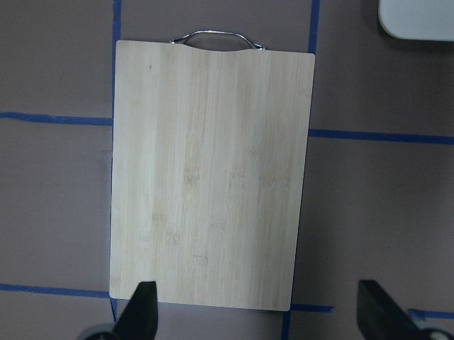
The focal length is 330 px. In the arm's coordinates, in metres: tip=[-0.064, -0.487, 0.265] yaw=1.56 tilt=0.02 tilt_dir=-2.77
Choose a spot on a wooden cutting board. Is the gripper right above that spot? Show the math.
Wooden cutting board: at (210, 124)
Going straight down, the gripper lands at: (242, 197)
Error right in the image ~ -0.039 m
Error up in the image ~ 0.093 m
Image right, in the arm's axes = (cos(yaw), sin(yaw)) = (cos(1.56), sin(1.56)) = (0.011, 1.000)
Image up, in the arm's axes = (-sin(yaw), cos(yaw)) = (-1.000, 0.011)
Move = error right * image right + error up * image up = -0.039 * (0.011, 1.000) + 0.093 * (-1.000, 0.011) = (-0.093, -0.038) m
Target = tip + move = (-0.064, -0.487) + (-0.093, -0.038) = (-0.157, -0.525) m
Distance to move = sqrt((-0.093)**2 + (-0.038)**2) = 0.100 m
Lined up (within 0.02 m)? 0.100 >= 0.02, so no
